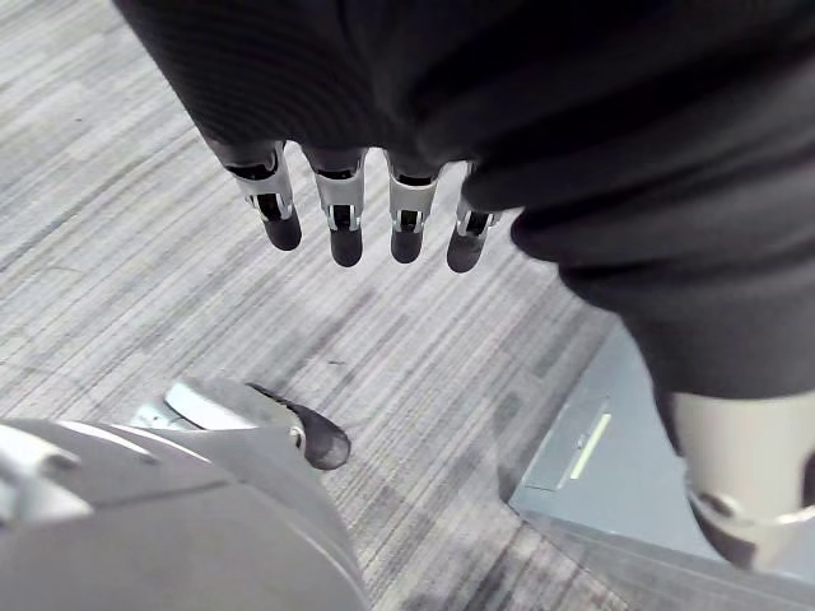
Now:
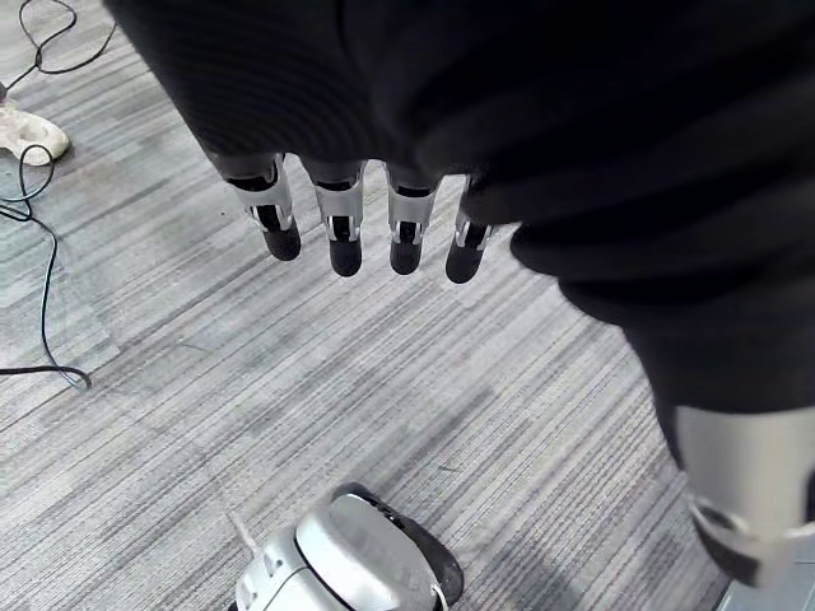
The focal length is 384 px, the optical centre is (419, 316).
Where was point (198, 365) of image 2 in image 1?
[74, 288]
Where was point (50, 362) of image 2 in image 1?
out of view
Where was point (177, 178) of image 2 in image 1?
[21, 81]
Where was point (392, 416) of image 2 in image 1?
[283, 323]
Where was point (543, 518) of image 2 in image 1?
[415, 392]
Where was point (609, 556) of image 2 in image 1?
[466, 414]
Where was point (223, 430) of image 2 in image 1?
[113, 349]
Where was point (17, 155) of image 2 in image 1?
out of view
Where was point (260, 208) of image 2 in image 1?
on the gripper
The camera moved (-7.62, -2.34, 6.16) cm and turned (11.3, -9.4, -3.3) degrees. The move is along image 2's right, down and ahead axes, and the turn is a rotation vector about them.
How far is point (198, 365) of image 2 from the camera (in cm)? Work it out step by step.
Same point in image 1: (74, 288)
Lens distortion: small
Corrected for the turn = (74, 288) rotated by (-11.3, 9.4, 3.3) degrees = (174, 347)
Parallax in x = 174 - 198 = -24 px
Pixels from centre = 174 - 419 = -245 px
Depth = (focal length · move right - pixels from centre · move ahead) / parallax = (384 · (-7.62) - (-245) · 6.16) / (-24) = (-2926.08 - (-1509.2)) / (-24) = -1416.88 / (-24) = 59.0 cm
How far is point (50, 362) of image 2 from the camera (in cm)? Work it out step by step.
Same point in image 1: out of view, so can't triangulate
Estimated depth ≈ 57.8 cm
